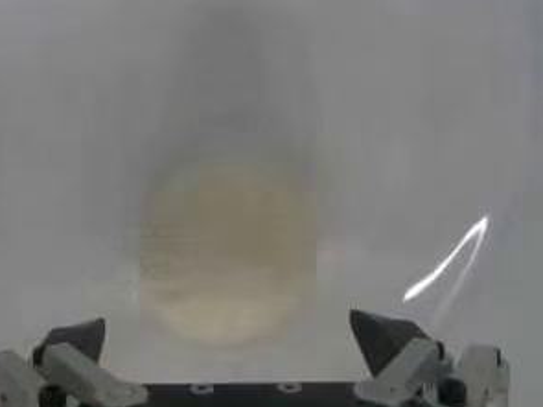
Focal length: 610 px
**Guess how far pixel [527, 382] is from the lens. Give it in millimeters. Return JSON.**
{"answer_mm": 360}

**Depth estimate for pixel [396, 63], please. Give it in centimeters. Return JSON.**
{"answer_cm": 30.0}

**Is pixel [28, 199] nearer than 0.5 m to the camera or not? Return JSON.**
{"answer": true}

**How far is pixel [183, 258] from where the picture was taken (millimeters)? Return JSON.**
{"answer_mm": 272}

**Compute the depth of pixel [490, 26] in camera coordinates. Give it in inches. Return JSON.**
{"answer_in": 12.0}

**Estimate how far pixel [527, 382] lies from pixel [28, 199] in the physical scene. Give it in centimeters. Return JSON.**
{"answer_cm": 28.8}

